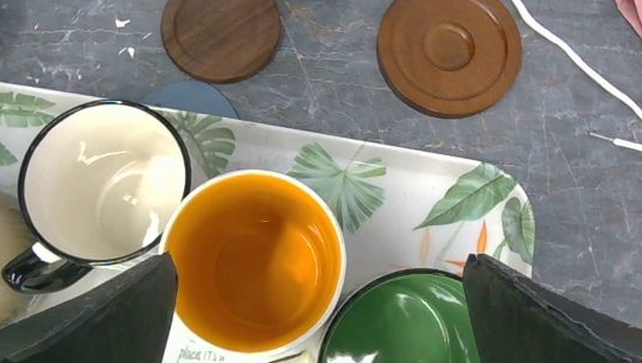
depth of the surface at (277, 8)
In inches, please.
Maybe 15.7in.
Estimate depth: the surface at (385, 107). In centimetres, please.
Roughly 38.9cm.
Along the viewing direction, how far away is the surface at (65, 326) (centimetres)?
It's 8.9cm away.
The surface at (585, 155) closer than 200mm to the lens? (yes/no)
No.
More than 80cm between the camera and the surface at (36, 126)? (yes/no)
No.
